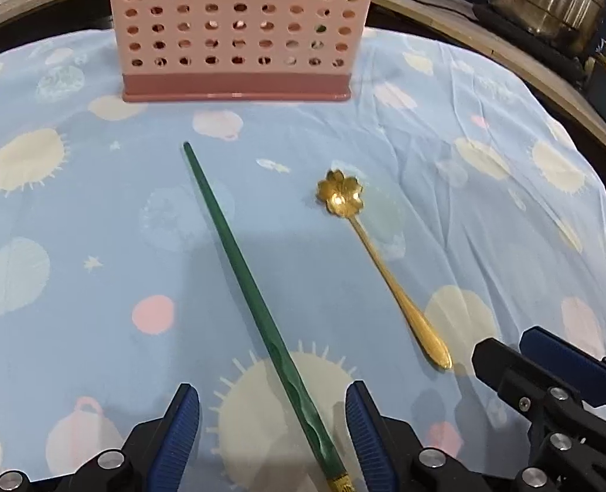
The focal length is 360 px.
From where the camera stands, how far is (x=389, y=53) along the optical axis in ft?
1.092

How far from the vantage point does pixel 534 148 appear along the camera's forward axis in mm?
295

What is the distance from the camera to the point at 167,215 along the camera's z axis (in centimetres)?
18.0

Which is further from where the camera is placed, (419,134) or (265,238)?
(419,134)

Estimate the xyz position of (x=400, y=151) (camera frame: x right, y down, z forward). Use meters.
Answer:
(0.069, -0.068, 0.245)

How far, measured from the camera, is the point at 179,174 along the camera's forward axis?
7.85 inches

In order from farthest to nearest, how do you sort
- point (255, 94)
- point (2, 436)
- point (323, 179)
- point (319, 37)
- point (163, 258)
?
1. point (255, 94)
2. point (319, 37)
3. point (323, 179)
4. point (163, 258)
5. point (2, 436)

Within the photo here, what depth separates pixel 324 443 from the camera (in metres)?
0.121

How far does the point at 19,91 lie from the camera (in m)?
0.244

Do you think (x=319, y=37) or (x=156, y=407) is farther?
(x=319, y=37)

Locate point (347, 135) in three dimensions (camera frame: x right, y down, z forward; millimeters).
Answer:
(32, -78, 246)

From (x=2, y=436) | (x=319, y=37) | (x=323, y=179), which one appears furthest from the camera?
(x=319, y=37)

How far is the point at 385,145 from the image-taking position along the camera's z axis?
0.808 ft

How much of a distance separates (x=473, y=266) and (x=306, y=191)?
4.15 inches

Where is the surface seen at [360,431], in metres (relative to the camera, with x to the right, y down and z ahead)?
(0.019, 0.056, 0.099)

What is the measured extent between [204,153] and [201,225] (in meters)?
0.059

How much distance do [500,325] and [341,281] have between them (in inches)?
3.60

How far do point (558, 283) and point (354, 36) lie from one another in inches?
8.89

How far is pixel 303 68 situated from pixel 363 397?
237 mm

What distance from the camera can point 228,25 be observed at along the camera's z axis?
214 mm

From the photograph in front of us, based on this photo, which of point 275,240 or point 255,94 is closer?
point 275,240

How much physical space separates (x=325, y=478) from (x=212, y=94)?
0.260m

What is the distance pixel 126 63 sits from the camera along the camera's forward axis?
0.741ft
